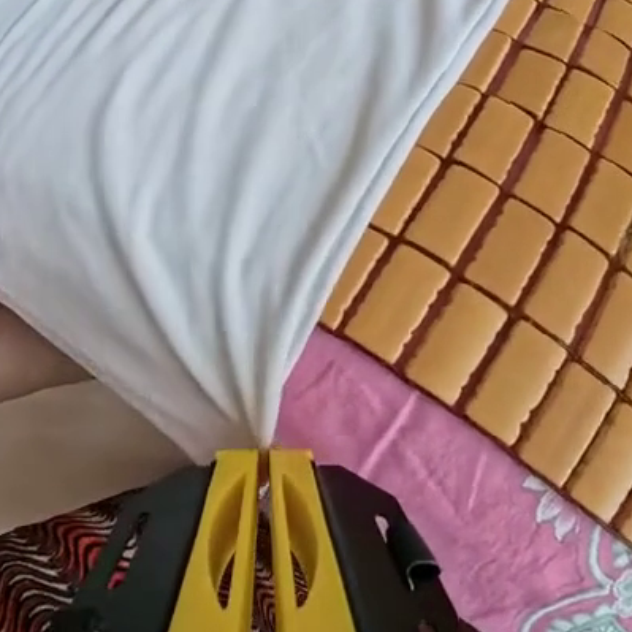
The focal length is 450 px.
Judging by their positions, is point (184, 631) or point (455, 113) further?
point (455, 113)

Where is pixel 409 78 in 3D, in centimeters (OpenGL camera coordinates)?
(4.4, 11.1, -19.8)

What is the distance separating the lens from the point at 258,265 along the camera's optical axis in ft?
0.664

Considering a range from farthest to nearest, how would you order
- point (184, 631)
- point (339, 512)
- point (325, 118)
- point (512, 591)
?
point (325, 118) > point (512, 591) > point (339, 512) > point (184, 631)

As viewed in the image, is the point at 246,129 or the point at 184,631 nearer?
the point at 184,631

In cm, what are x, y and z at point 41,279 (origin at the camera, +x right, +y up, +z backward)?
(-15.5, 2.9, -23.2)

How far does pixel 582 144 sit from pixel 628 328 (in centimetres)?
8.5

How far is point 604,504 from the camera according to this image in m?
0.138

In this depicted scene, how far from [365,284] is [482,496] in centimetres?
9.6

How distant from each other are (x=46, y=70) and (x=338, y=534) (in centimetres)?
29.1

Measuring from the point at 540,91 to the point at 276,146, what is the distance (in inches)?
4.95

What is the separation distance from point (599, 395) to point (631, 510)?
0.148 ft

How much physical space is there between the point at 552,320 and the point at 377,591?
13.2cm

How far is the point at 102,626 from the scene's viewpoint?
0.055 meters

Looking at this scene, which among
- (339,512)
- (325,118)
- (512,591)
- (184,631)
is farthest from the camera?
(325,118)

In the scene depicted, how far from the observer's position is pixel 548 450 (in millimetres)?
147

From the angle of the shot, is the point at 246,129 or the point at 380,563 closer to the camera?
the point at 380,563

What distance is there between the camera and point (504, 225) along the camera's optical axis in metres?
0.184

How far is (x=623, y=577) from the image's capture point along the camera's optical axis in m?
0.135

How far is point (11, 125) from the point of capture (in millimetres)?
227

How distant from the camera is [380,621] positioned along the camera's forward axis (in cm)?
6.2

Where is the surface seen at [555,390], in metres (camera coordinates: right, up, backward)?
(0.089, -0.023, -0.155)

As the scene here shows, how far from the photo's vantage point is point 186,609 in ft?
0.200
